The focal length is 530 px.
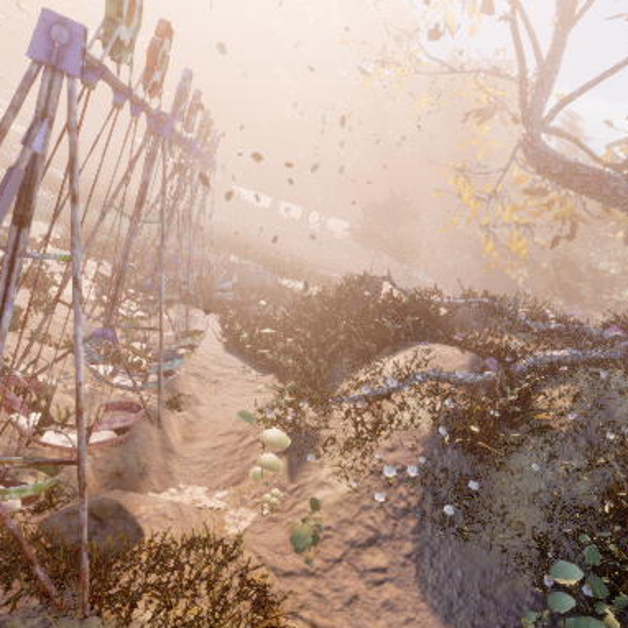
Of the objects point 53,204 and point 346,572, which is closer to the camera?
point 346,572

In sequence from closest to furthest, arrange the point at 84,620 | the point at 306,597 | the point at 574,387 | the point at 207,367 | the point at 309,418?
the point at 84,620
the point at 306,597
the point at 309,418
the point at 574,387
the point at 207,367

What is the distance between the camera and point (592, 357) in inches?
596

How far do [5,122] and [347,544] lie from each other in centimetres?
827

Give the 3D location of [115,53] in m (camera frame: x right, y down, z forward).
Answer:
(-2.23, -2.97, 6.82)

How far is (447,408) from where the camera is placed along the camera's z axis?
1267 centimetres

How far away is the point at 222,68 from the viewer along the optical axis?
75528 millimetres

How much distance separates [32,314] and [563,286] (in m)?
42.4

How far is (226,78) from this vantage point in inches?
2742

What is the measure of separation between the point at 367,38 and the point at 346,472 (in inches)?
3032

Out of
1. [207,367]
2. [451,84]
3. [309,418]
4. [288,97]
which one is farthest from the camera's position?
[288,97]

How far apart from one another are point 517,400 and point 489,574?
16.3 feet

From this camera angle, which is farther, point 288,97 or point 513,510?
point 288,97

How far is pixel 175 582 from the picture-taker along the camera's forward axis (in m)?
7.42

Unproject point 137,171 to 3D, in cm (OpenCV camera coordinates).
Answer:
(-2156, -1728, 7173)

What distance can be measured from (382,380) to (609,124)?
33.7 metres

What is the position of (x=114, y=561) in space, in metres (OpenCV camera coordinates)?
(-2.62, 3.33, 7.06)

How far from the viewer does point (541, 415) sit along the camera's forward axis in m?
12.3

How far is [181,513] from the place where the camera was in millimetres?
9250

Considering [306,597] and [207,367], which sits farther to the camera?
[207,367]

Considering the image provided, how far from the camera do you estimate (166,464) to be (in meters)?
11.7

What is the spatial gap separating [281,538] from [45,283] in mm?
13059

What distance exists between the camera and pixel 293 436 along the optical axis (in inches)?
479
